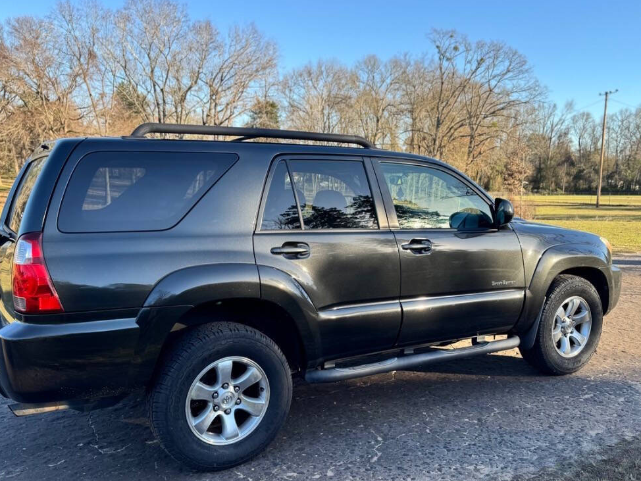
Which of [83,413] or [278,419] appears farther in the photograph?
[83,413]

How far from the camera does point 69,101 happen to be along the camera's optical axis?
130ft

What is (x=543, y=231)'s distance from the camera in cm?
469

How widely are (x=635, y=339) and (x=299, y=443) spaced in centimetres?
429

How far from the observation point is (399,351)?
4.00 metres

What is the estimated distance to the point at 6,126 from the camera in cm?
3732

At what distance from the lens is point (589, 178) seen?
79.9 m

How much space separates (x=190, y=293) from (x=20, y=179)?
6.23 feet

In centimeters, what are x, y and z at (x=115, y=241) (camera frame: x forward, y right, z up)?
(296, -112, -1)

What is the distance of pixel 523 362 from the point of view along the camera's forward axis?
17.0ft

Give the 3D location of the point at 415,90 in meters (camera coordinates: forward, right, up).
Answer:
(47.78, 8.29, 13.06)

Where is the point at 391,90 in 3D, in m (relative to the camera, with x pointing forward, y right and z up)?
(48.75, 6.35, 13.33)

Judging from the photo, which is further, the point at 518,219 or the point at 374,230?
the point at 518,219

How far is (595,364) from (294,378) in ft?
9.92

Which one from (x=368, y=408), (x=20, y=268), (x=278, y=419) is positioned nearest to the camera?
(x=20, y=268)

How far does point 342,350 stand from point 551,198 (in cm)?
6961

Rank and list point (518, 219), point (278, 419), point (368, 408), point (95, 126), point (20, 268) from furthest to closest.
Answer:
1. point (95, 126)
2. point (518, 219)
3. point (368, 408)
4. point (278, 419)
5. point (20, 268)

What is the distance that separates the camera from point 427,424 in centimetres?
377

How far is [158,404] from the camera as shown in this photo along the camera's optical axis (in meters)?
3.02

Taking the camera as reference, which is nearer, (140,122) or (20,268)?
(20,268)

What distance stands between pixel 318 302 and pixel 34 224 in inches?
67.1

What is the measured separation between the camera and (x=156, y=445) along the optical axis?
3.54 meters

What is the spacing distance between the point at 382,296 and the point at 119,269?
1.75 m
